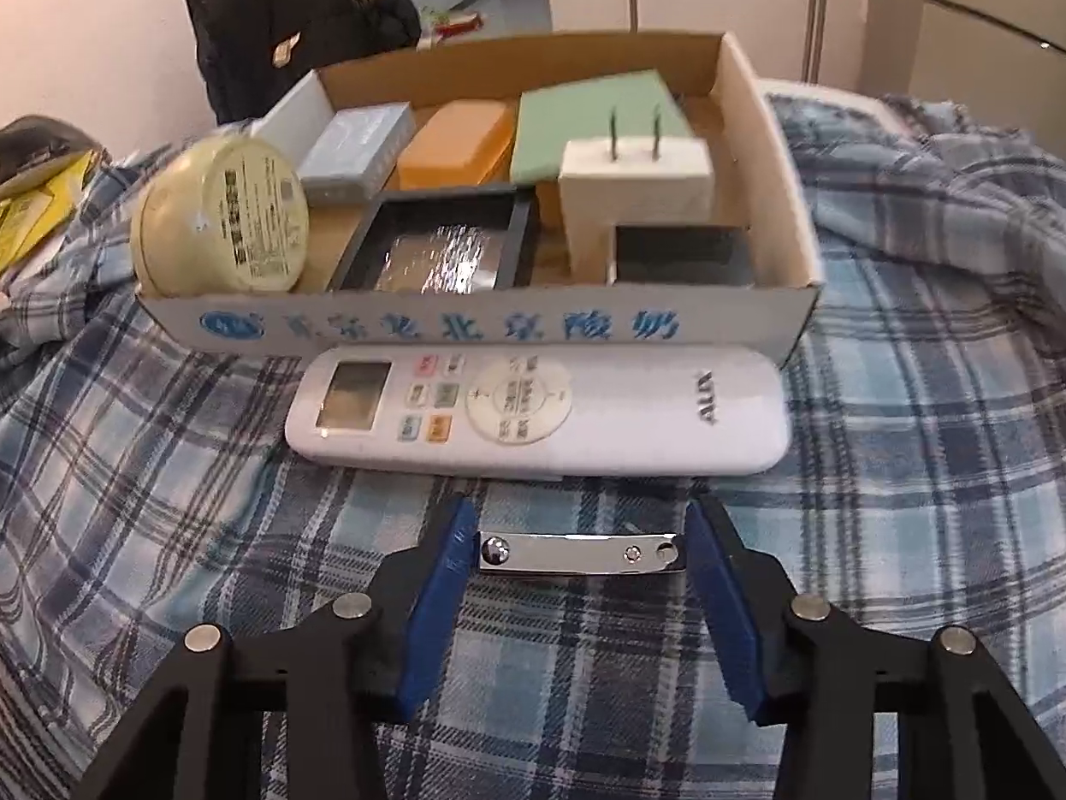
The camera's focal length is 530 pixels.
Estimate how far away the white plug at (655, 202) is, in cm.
15.8
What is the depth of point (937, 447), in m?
0.14
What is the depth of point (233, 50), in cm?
97.6
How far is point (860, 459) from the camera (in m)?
0.14
